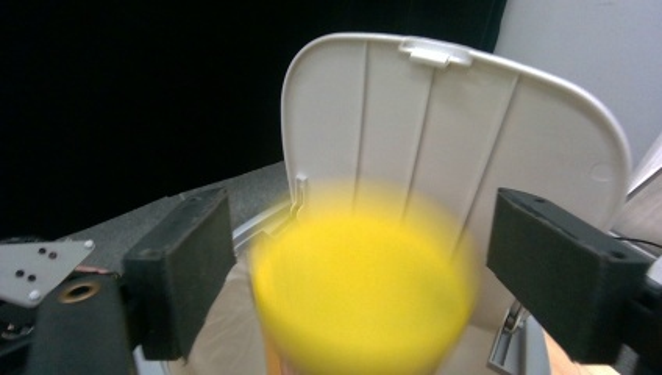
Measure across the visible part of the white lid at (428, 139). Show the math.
Real span ≈ 16.6 cm
Edges: (283, 103), (625, 188)
Span in the image = sqrt((625 - 283)^2 + (188 - 103)^2) = 352 px
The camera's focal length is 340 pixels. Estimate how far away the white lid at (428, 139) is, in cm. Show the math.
Depth = focal length * real span / span in the image = 340 * 16.6 / 352 = 16.0 cm
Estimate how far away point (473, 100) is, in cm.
14.1
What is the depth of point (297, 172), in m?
0.227
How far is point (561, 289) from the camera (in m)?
0.073
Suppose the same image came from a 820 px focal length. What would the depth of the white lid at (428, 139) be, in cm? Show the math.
Depth = focal length * real span / span in the image = 820 * 16.6 / 352 = 38.7 cm
